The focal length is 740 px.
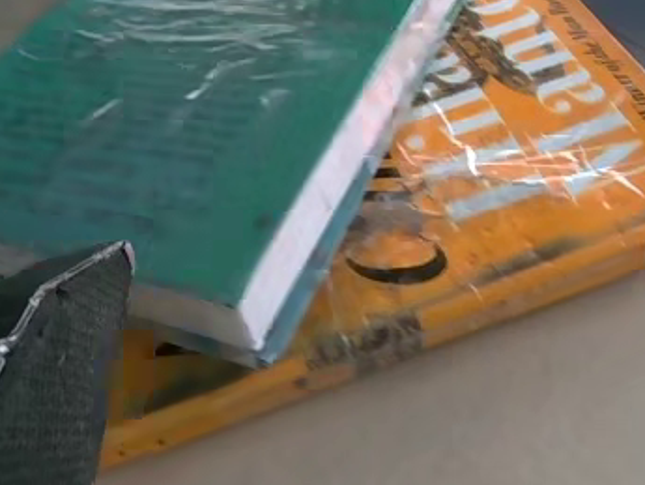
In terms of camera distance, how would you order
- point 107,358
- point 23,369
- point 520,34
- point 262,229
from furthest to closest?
point 520,34 → point 262,229 → point 107,358 → point 23,369

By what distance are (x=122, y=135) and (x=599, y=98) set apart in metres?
0.168

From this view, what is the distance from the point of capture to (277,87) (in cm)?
24.3

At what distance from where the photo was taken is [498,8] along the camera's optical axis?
29.6 cm

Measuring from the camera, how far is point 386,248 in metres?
0.234

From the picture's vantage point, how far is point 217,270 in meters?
0.197

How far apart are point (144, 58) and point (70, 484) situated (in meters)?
0.214

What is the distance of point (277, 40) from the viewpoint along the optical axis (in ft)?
0.855

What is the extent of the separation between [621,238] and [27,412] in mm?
200

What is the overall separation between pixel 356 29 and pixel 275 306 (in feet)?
0.351

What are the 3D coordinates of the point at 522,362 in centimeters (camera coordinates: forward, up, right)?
(22.6, -3.6, 6.0)

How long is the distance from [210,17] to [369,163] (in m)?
0.092

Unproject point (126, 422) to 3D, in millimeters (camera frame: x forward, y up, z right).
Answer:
(214, -51, -56)

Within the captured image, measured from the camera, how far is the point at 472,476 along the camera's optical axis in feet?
0.682

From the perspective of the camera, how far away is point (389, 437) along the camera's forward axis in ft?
0.715

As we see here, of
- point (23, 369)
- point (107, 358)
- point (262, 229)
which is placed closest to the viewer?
point (23, 369)

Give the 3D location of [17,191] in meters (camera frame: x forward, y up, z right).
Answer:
(0.234, 0.016, -0.097)

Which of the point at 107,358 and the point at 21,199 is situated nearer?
the point at 107,358

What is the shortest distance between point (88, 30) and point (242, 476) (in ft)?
0.597

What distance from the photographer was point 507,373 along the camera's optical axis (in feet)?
0.736

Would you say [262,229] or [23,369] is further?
[262,229]

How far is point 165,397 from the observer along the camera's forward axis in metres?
0.216

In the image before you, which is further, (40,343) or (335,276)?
(335,276)
